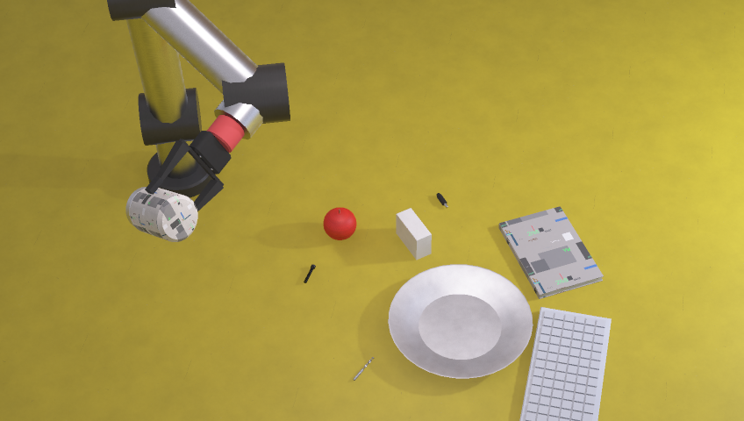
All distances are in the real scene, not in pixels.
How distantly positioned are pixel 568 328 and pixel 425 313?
263mm

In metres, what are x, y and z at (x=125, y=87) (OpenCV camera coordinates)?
(-0.547, -0.273, 2.761)

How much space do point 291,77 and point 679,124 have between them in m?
0.85

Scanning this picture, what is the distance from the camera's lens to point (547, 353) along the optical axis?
222.8 cm

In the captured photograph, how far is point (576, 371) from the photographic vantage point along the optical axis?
2201 mm

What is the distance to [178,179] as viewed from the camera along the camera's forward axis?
2.51 meters

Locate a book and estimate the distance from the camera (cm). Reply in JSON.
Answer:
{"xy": [550, 253], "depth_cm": 239.1}

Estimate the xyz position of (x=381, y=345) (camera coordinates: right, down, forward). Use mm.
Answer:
(17, 245, 2266)

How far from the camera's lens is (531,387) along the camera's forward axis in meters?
2.18

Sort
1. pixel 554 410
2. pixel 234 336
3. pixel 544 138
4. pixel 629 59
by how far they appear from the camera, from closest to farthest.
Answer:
pixel 554 410 → pixel 234 336 → pixel 544 138 → pixel 629 59

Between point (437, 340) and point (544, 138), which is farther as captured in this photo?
point (544, 138)

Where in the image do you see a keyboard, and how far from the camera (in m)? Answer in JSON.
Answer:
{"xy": [566, 367], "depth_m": 2.207}

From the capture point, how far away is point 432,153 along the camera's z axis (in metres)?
2.60

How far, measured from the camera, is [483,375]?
2.19 metres

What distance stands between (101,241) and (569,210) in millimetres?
928

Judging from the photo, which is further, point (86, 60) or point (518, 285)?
point (86, 60)

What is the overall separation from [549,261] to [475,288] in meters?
0.15

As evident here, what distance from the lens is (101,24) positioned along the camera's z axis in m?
2.91

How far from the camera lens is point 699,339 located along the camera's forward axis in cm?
226.0
